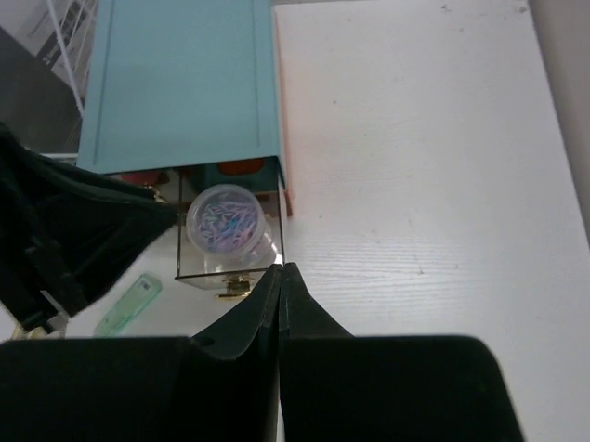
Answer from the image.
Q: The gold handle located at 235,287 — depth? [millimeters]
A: 282 mm
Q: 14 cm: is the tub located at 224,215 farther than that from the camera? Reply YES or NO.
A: YES
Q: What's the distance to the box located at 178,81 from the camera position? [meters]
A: 0.311 m
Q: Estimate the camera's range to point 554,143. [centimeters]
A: 42.4 cm
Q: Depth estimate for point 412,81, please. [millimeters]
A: 466 mm
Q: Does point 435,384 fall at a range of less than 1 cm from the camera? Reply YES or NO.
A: NO
